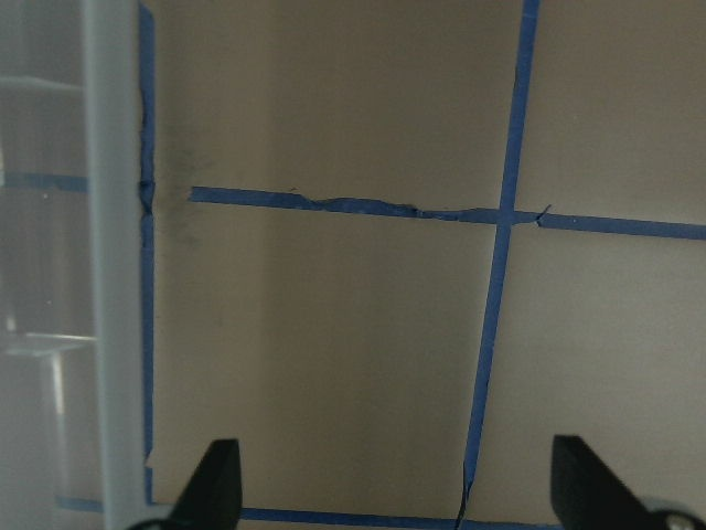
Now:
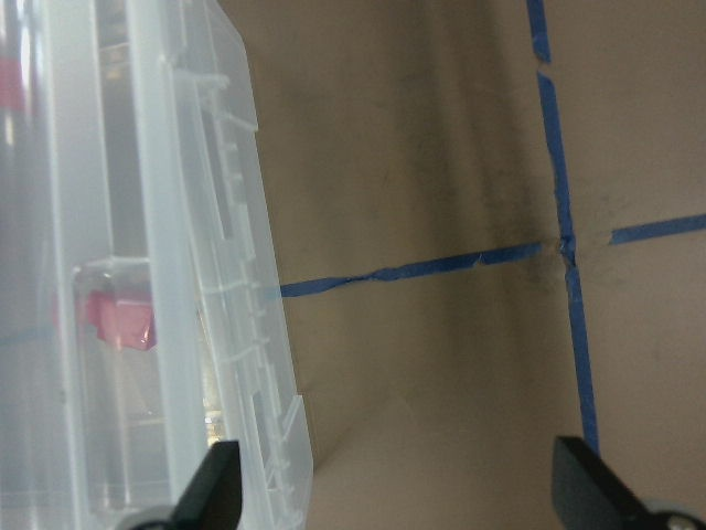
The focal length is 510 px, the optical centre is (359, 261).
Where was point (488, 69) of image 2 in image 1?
out of view
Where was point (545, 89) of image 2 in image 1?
[145, 23]
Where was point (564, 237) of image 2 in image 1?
[143, 182]
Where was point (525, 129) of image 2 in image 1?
[119, 59]
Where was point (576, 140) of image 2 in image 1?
[168, 85]
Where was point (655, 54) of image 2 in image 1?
[259, 18]
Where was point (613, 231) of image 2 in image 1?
[193, 187]
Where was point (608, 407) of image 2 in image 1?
[166, 361]
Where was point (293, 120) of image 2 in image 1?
out of view
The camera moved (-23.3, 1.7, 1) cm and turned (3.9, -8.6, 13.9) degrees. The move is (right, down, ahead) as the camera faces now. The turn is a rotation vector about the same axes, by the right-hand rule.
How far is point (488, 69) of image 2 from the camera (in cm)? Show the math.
In image 1: out of view, so can't triangulate
Depth ≈ 33.2 cm
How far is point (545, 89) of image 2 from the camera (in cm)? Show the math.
In image 1: (145, 23)
Lens distortion: small
Corrected for the turn = (145, 23) rotated by (-3.9, 8.6, -13.9) degrees = (192, 120)
Parallax in x = 192 − 545 = -353 px
Pixels from centre = 192 − 359 = -167 px
Depth = (focal length × move right − pixels from centre × move ahead) / parallax = (510 × (-23.3) − (-167) × 1) / (-353) = (-11883 − (-167)) / (-353) = -11716 / (-353) = 33.2 cm
